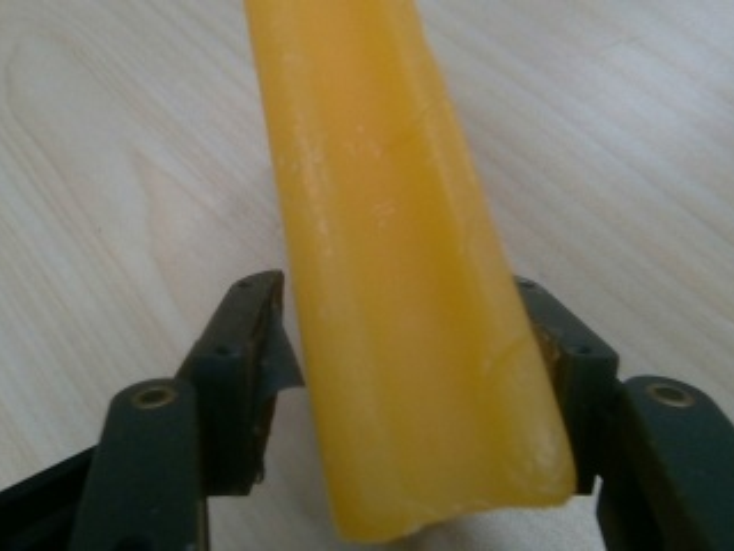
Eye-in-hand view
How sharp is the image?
The image is a bit soft and grainy, with little fine detail.
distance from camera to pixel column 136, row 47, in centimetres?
about 17.5 centimetres
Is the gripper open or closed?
Open, with the fingers apart
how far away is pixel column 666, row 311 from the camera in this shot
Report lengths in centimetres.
about 14.4 centimetres
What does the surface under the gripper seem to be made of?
Wood or wood-effect laminate
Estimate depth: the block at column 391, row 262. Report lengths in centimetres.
about 7.6 centimetres
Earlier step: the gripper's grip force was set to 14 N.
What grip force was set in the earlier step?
The grip force was set to 14 N.
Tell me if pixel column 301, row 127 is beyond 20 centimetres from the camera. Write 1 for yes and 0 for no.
0
